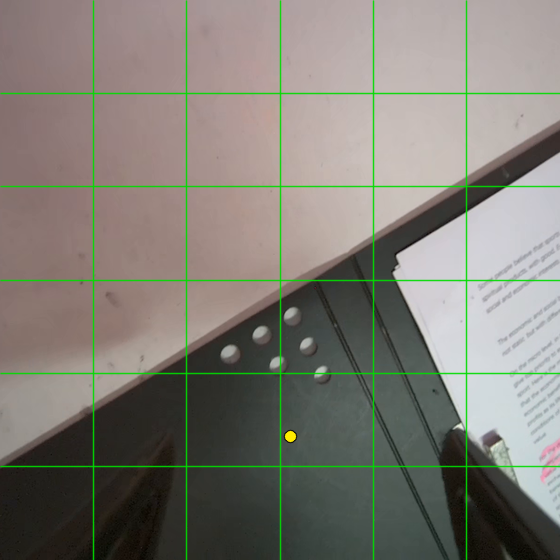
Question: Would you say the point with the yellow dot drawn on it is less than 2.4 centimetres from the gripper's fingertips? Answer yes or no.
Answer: no

